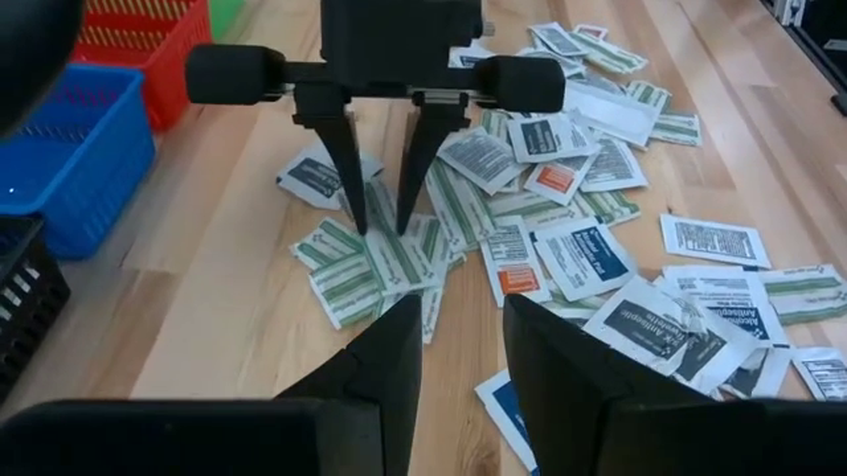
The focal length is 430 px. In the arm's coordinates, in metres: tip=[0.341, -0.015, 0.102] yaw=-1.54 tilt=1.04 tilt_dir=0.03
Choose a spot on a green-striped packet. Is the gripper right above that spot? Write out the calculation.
Green-striped packet: pixel (331, 243)
Where the gripper would land: (448, 439)
Offset right in the picture ≈ -0.067 m
Offset up in the picture ≈ 0.106 m
Picture right, in the arm's axes = (cos(yaw), sin(yaw)) = (cos(-1.54), sin(-1.54)) = (0.031, -1.000)
Picture up, in the arm's axes = (-sin(yaw), cos(yaw)) = (1.000, 0.031)
Move = offset right · picture right + offset up · picture up = -0.067 · (0.031, -1.000) + 0.106 · (1.000, 0.031) = (0.104, 0.070) m
Goal = tip + move = (0.341, -0.015) + (0.104, 0.070) = (0.445, 0.055) m
Length of the move = √(0.104² + 0.070²) = 0.125 m
Lined up (within 0.02 m)? 0.125 ≥ 0.02, so no
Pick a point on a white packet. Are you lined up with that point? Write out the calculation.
White packet: pixel (589, 263)
Where the gripper would land: (448, 439)
Offset right in the picture ≈ 0.088 m
Offset up in the picture ≈ 0.098 m
Picture right, in the arm's axes = (cos(yaw), sin(yaw)) = (cos(-1.54), sin(-1.54)) = (0.031, -1.000)
Picture up, in the arm's axes = (-sin(yaw), cos(yaw)) = (1.000, 0.031)
Move = offset right · picture right + offset up · picture up = 0.088 · (0.031, -1.000) + 0.098 · (1.000, 0.031) = (0.101, -0.085) m
Goal = tip + move = (0.341, -0.015) + (0.101, -0.085) = (0.442, -0.100) m
Length of the move = √(0.101² + (-0.085)²) = 0.132 m
Lined up (within 0.02 m)? 0.132 ≥ 0.02, so no
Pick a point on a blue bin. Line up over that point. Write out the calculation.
Blue bin: pixel (77, 156)
Where the gripper would land: (448, 439)
Offset right in the picture ≈ -0.183 m
Offset up in the picture ≈ 0.111 m
Picture right, in the arm's axes = (cos(yaw), sin(yaw)) = (cos(-1.54), sin(-1.54)) = (0.031, -1.000)
Picture up, in the arm's axes = (-sin(yaw), cos(yaw)) = (1.000, 0.031)
Move = offset right · picture right + offset up · picture up = -0.183 · (0.031, -1.000) + 0.111 · (1.000, 0.031) = (0.105, 0.186) m
Goal = tip + move = (0.341, -0.015) + (0.105, 0.186) = (0.446, 0.171) m
Length of the move = √(0.105² + 0.186²) = 0.214 m
Already lined up (within 0.02 m)? 0.214 ≥ 0.02, so no
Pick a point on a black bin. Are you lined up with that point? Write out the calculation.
Black bin: pixel (33, 286)
Where the gripper would land: (448, 439)
Offset right in the picture ≈ -0.191 m
Offset up in the picture ≈ 0.053 m
Picture right, in the arm's axes = (cos(yaw), sin(yaw)) = (cos(-1.54), sin(-1.54)) = (0.031, -1.000)
Picture up, in the arm's axes = (-sin(yaw), cos(yaw)) = (1.000, 0.031)
Move = offset right · picture right + offset up · picture up = -0.191 · (0.031, -1.000) + 0.053 · (1.000, 0.031) = (0.047, 0.193) m
Goal = tip + move = (0.341, -0.015) + (0.047, 0.193) = (0.388, 0.178) m
Length of the move = √(0.047² + 0.193²) = 0.199 m
Lined up (within 0.02 m)? 0.199 ≥ 0.02, so no
